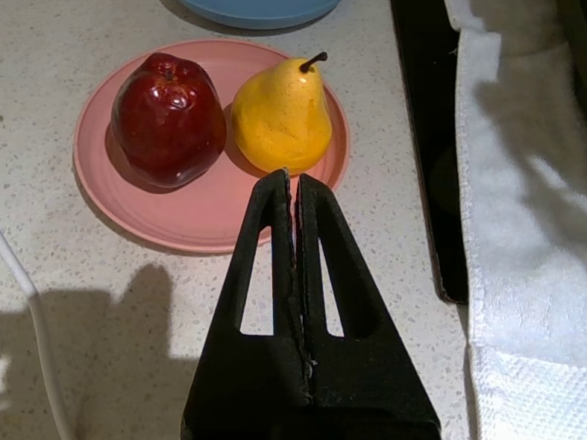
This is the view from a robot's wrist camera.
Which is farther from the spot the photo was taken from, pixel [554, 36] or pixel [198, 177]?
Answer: pixel [554, 36]
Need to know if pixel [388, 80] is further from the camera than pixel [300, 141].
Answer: yes
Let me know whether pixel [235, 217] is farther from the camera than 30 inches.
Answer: no
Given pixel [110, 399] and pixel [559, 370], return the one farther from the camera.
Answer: pixel [559, 370]
